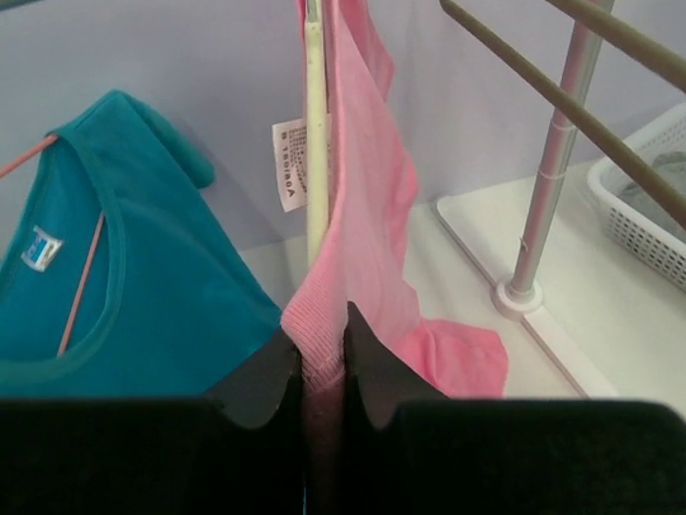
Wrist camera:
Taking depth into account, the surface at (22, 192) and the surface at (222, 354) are 32.0 cm apart.
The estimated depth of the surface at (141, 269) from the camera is 41.6 cm.
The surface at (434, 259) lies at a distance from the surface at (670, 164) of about 32.4 cm.
